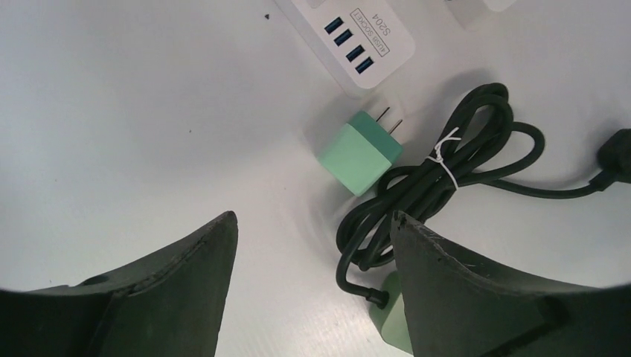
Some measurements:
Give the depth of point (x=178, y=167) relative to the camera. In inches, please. 8.9 inches
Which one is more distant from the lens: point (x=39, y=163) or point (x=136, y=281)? Point (x=39, y=163)
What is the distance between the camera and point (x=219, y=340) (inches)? 9.4 inches
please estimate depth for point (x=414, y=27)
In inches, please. 9.1 inches
